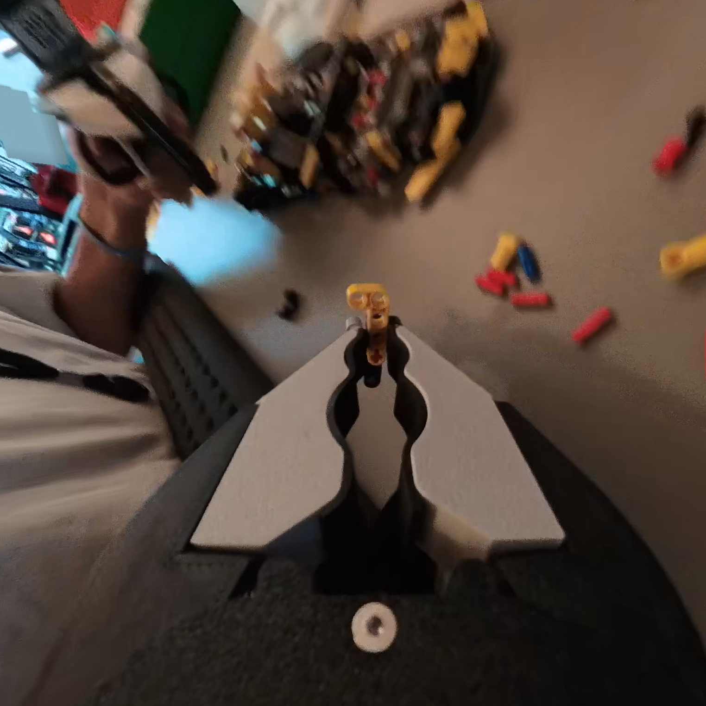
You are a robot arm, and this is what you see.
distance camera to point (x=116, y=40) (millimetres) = 315
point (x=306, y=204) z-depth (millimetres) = 316
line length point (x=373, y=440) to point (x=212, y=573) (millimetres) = 143
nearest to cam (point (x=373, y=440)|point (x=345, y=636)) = point (x=345, y=636)
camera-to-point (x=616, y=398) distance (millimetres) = 123
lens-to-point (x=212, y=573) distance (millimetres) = 60
